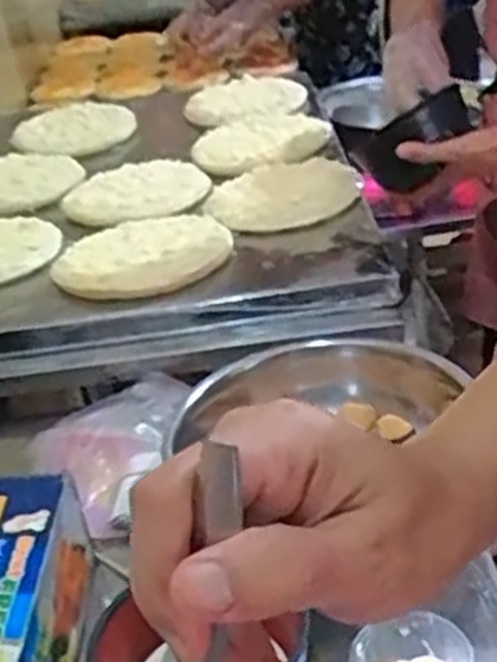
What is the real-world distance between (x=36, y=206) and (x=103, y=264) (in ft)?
1.200

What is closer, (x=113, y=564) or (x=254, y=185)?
(x=113, y=564)

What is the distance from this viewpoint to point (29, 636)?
0.557 meters

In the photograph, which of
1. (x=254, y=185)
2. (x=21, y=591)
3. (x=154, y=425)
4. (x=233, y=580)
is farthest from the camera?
(x=254, y=185)

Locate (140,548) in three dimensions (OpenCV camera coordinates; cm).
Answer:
(-2.5, 5.0, 20.3)

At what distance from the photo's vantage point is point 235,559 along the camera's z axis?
7.96 inches

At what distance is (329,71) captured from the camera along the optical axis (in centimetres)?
231.8

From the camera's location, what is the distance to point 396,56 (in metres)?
1.118

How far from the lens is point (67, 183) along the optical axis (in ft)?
4.680

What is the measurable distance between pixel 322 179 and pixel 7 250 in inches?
16.40

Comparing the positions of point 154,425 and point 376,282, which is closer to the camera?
point 154,425

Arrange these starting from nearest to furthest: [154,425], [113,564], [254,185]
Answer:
[113,564] → [154,425] → [254,185]

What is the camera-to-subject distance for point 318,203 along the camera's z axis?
116.3 cm

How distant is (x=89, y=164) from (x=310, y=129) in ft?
1.196

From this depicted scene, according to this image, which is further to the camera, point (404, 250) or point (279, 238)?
point (404, 250)

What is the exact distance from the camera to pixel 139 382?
3.128 feet

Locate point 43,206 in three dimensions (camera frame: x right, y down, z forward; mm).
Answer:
(-307, -185, 1391)

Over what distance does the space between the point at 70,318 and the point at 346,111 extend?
1.279m

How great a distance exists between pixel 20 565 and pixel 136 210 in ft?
2.375

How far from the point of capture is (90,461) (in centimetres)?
85.2

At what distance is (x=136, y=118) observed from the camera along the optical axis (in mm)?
1732

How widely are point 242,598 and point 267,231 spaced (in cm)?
94.2

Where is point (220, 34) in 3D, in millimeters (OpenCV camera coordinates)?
(-65, -708, 2250)
